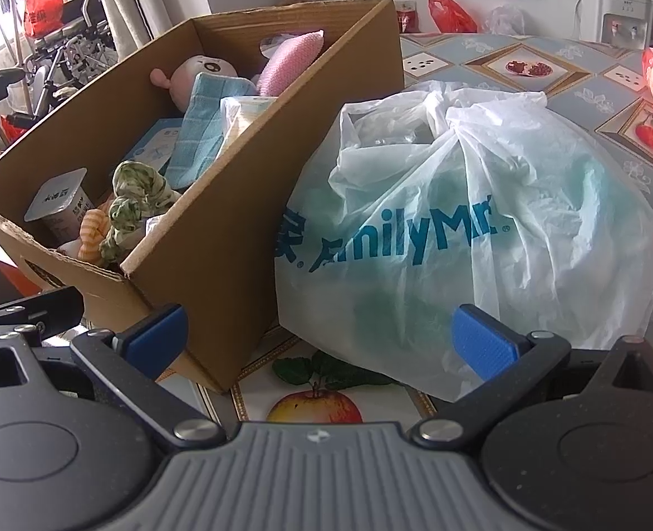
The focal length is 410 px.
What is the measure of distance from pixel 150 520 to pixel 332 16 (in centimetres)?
49.4

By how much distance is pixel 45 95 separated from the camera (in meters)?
1.428

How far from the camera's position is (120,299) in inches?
6.67

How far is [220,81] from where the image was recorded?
16.55 inches

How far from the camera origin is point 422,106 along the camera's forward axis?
236 millimetres

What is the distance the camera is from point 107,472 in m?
0.047

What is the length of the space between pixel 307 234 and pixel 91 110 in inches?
12.74

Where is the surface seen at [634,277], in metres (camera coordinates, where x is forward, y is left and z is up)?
(0.171, -0.157, -0.012)

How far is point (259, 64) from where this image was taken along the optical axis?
1.677 ft

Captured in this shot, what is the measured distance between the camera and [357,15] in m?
0.404

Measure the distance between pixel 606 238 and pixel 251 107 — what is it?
11.41 inches

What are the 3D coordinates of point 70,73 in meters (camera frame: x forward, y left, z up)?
(1.654, 1.302, 0.931)

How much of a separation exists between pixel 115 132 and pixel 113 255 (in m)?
0.206

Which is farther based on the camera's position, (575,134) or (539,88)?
(539,88)

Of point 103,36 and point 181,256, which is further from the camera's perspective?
point 103,36

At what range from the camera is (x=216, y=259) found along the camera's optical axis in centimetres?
20.7
